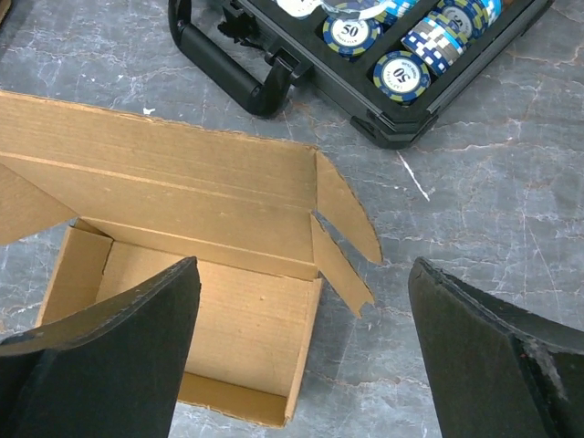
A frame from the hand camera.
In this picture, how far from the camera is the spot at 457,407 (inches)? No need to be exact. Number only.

4

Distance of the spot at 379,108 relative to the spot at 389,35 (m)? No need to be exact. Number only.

0.06

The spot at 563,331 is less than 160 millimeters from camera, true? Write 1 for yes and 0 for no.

1

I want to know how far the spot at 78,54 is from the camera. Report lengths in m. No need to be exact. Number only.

0.38

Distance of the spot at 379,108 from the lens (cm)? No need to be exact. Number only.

27

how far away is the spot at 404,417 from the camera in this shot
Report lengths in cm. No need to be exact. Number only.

28

